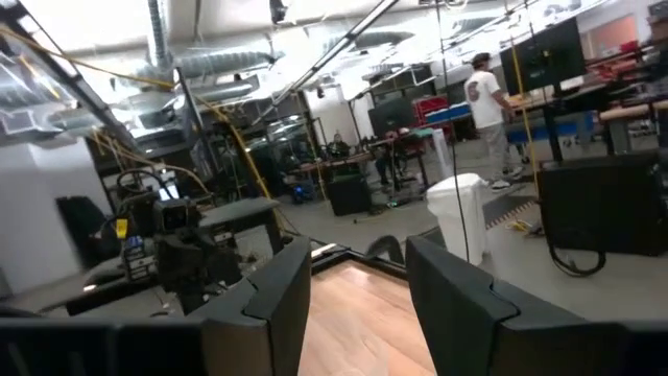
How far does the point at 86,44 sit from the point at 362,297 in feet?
14.738

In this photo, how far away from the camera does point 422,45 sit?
5.642m

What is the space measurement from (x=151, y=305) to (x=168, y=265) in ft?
1.919

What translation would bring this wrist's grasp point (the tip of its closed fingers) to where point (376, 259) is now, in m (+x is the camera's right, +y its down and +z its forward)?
(0.090, 0.137, 0.647)

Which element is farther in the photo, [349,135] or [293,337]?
[349,135]

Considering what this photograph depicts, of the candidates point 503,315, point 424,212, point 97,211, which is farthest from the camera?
point 97,211

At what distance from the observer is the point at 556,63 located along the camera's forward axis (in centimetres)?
258.5

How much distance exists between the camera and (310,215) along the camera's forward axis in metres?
5.581

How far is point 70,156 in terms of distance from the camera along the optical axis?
512.6 centimetres

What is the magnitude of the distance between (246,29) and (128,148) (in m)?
2.359

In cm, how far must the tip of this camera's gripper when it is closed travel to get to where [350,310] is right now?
52.4

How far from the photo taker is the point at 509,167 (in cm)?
453.6

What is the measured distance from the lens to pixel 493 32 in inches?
216.45

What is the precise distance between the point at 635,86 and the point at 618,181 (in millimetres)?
822

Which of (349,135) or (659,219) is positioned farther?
(349,135)

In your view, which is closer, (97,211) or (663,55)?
(663,55)

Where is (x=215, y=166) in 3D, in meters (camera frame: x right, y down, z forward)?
(-0.479, -0.095, 1.404)

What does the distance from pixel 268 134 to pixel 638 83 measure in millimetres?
4720

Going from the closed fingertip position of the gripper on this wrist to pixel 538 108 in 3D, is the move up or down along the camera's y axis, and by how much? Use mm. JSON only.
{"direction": "up", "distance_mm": 705}

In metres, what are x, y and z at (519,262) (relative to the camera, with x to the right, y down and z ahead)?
(1.302, 0.505, 2.333)

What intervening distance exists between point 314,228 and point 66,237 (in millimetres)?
3769

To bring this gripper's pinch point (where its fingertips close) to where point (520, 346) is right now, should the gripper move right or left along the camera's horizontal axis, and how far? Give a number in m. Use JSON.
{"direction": "right", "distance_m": 0.020}

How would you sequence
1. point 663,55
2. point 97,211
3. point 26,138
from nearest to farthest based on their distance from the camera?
point 663,55 → point 26,138 → point 97,211

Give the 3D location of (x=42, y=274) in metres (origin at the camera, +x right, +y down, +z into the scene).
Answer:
(-4.234, 1.238, 4.920)

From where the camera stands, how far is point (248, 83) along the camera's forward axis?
549.3 cm

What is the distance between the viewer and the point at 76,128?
15.377 feet

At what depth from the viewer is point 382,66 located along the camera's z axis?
18.530ft
